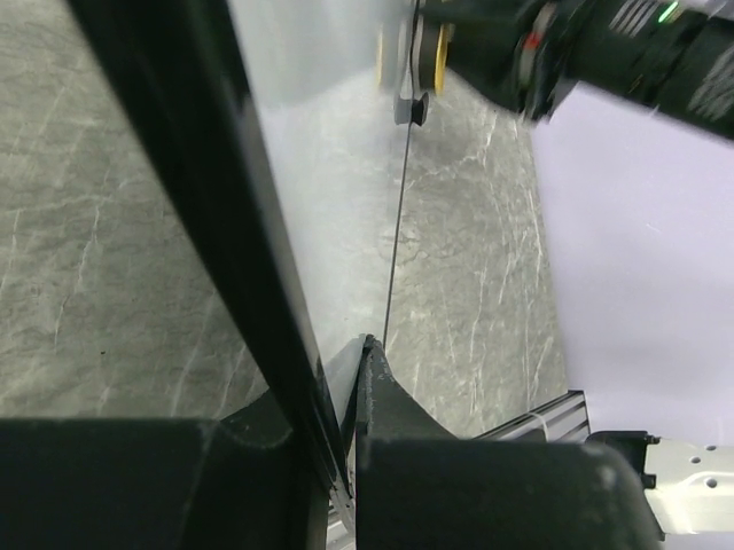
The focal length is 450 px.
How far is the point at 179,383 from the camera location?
0.249 m

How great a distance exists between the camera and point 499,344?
1.760 feet

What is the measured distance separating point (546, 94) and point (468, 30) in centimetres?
6.3

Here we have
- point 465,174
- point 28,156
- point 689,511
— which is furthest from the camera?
point 465,174

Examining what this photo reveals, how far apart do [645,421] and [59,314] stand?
0.747 m

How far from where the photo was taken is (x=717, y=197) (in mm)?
599

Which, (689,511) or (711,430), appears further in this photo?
(711,430)

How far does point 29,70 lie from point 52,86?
0.010m

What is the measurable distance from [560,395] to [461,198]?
345 millimetres

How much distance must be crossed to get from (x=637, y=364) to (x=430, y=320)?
422 millimetres

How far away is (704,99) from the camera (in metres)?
0.230

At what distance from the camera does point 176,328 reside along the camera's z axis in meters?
0.253

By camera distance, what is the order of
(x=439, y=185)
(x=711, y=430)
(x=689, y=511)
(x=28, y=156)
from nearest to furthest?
(x=28, y=156)
(x=689, y=511)
(x=439, y=185)
(x=711, y=430)

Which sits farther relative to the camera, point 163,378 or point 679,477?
point 679,477

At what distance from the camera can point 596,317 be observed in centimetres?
70.3

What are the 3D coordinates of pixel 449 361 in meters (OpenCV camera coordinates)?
(0.084, 0.083, 0.449)

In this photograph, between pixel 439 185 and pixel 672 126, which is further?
pixel 672 126

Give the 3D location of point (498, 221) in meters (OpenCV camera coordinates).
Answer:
(0.174, -0.074, 0.585)

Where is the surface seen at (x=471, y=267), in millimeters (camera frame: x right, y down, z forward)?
(122, -12, 514)

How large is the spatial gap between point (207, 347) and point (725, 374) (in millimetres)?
669

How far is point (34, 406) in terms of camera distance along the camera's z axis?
20.0 cm

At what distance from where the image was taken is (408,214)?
0.435 m

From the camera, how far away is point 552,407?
631 millimetres
